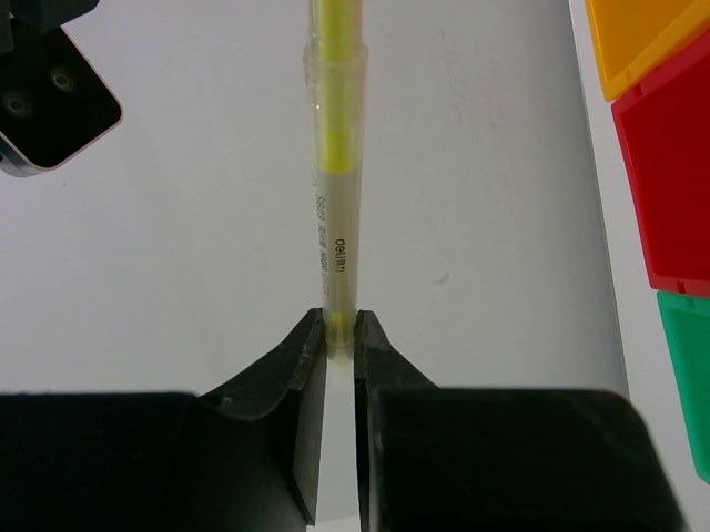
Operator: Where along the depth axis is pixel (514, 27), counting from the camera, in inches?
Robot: around 20.6 in
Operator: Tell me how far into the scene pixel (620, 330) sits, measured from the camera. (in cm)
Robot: around 53.4 cm
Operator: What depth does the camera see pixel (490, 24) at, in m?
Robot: around 0.526 m
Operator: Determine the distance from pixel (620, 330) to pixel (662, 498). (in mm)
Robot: around 592 mm
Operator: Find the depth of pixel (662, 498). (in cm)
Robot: around 3.0 cm
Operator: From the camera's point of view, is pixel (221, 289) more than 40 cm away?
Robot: yes
